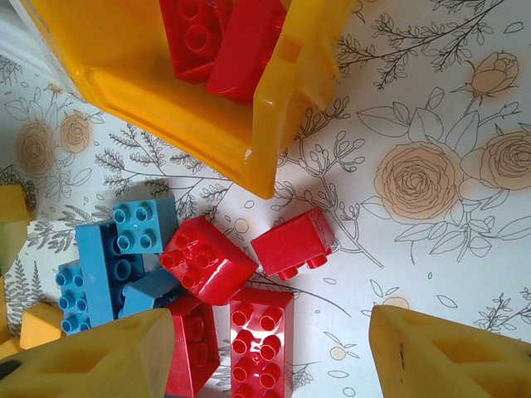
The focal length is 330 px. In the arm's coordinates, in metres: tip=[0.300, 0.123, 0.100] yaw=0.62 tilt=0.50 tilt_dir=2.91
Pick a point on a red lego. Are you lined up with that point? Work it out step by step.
Red lego: pixel (301, 240)
Where the gripper would land: (315, 266)
Offset right in the picture ≈ -0.006 m
Offset up in the picture ≈ 0.013 m
Picture right, in the arm's axes = (cos(yaw), sin(yaw)) = (cos(0.62), sin(0.62)) = (0.814, 0.581)
Picture up, in the arm's axes = (-sin(yaw), cos(yaw)) = (-0.581, 0.814)
Move = offset right × picture right + offset up × picture up = -0.006 × (0.814, 0.581) + 0.013 × (-0.581, 0.814) = (-0.012, 0.007) m
New position = tip + move = (0.300, 0.123) + (-0.012, 0.007) = (0.288, 0.130) m
Distance to move = √((-0.012)² + 0.007²) = 0.014 m
Lined up (within 0.02 m)? 0.014 < 0.02, so yes
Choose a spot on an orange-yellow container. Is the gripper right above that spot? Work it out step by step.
Orange-yellow container: pixel (109, 45)
Where the gripper would land: (315, 266)
Offset right in the picture ≈ -0.100 m
Offset up in the picture ≈ 0.111 m
Picture right, in the arm's axes = (cos(yaw), sin(yaw)) = (cos(0.62), sin(0.62)) = (0.814, 0.581)
Picture up, in the arm's axes = (-sin(yaw), cos(yaw)) = (-0.581, 0.814)
Move = offset right × picture right + offset up × picture up = -0.100 × (0.814, 0.581) + 0.111 × (-0.581, 0.814) = (-0.146, 0.032) m
New position = tip + move = (0.300, 0.123) + (-0.146, 0.032) = (0.154, 0.155) m
Distance to move = √((-0.146)² + 0.032²) = 0.149 m
Lined up (within 0.02 m)? 0.149 ≥ 0.02, so no
